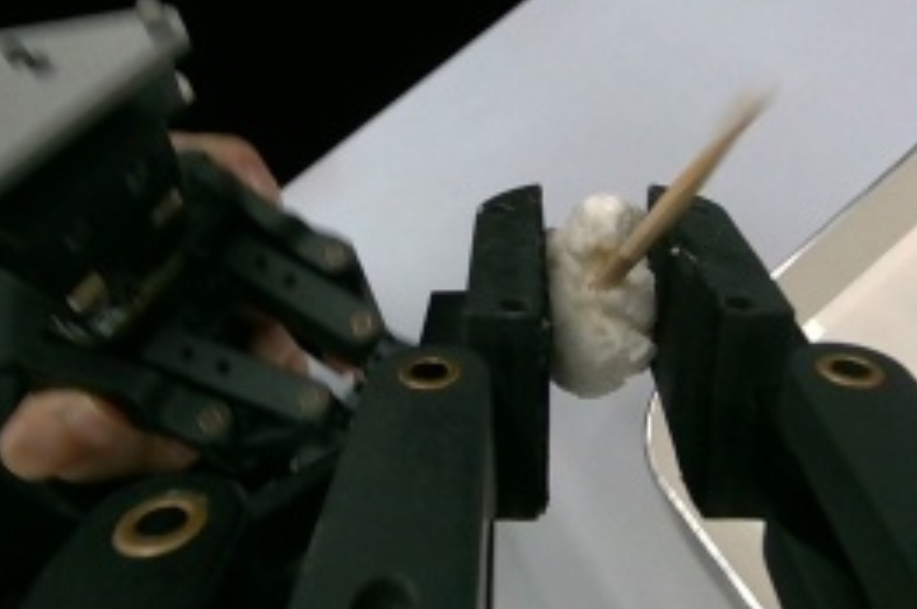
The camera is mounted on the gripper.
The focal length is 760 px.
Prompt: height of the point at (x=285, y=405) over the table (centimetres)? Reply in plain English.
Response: Measured up from the table, the point at (x=285, y=405) is at 9.4 centimetres.

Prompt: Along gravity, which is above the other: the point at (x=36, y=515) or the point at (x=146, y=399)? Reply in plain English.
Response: Of the point at (x=36, y=515) and the point at (x=146, y=399), the point at (x=146, y=399) is higher.

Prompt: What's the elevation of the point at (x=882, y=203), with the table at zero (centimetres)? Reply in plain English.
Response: Relative to the table, the height of the point at (x=882, y=203) is 1.5 centimetres.

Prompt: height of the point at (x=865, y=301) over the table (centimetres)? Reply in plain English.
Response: Relative to the table, the height of the point at (x=865, y=301) is 0.0 centimetres.

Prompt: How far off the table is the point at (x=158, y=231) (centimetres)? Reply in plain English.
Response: The point at (x=158, y=231) is 12.9 centimetres above the table.

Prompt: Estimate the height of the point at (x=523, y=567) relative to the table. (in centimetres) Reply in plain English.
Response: Measured up from the table, the point at (x=523, y=567) is at 0.0 centimetres.

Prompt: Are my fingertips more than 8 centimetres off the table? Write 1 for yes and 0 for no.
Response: 1

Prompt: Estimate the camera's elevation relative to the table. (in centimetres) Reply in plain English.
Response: The lens's height over the table is 18.7 centimetres.

